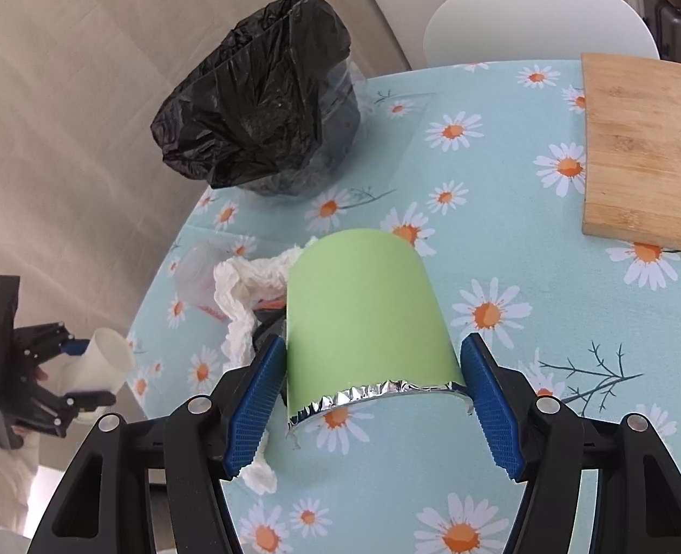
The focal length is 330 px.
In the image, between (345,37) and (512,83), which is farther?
(512,83)

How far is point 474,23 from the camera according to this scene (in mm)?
385

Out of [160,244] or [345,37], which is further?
[160,244]

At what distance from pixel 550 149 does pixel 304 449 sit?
32.8 cm

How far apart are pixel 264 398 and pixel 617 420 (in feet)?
0.637

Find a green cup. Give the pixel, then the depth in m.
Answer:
(365,319), 0.108 m

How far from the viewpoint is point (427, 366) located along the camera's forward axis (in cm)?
9.3

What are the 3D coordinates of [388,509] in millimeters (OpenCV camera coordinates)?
(28, 158, 184)

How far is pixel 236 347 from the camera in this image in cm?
25.0

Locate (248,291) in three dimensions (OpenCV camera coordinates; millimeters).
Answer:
(-80, 13, 284)

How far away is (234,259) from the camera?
28.3cm

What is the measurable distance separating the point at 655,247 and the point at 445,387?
205 mm

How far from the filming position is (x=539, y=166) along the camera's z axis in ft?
0.776

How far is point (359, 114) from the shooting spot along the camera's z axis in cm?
36.0

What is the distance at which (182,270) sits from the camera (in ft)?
1.082

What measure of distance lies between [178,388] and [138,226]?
0.477 meters

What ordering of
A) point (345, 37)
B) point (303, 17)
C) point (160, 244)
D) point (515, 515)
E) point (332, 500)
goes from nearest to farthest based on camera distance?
point (515, 515) → point (332, 500) → point (303, 17) → point (345, 37) → point (160, 244)

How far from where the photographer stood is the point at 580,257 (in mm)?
189
